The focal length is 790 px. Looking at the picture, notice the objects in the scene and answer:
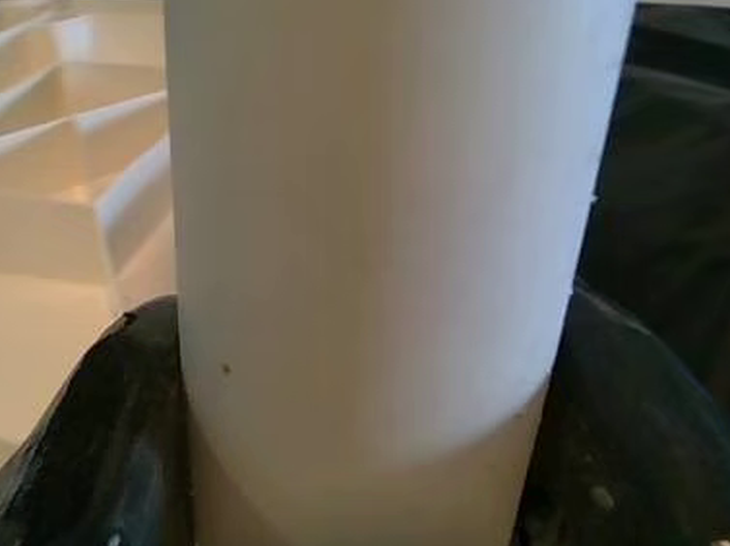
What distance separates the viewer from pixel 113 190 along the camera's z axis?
277 millimetres

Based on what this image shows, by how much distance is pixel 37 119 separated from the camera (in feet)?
1.242

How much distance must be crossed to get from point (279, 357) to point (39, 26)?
512 millimetres

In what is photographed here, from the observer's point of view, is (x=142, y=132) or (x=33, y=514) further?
(x=142, y=132)

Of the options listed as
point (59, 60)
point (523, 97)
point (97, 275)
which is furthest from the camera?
point (59, 60)

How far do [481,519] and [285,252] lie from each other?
3.1cm

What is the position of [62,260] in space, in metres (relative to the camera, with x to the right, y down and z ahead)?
(-0.105, -0.004, 0.262)

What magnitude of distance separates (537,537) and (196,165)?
0.044 m

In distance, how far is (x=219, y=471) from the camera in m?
0.070

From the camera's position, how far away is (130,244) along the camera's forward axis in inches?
10.42

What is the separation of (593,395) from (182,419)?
0.115ft

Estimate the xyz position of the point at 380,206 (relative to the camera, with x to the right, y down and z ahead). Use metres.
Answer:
(0.001, -0.005, 0.055)

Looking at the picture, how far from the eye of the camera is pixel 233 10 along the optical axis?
0.054m

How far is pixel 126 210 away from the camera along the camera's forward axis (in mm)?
274

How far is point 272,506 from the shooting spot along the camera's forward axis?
6.8 cm

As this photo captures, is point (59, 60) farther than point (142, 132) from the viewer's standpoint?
Yes

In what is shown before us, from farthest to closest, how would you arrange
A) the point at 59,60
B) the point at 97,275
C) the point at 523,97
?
the point at 59,60, the point at 97,275, the point at 523,97

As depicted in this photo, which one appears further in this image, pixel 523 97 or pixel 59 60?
pixel 59 60

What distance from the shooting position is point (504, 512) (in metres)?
0.073

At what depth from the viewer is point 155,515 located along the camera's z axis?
2.41 inches

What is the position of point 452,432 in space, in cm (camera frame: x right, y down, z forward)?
(0.7, 1.3, 6.4)
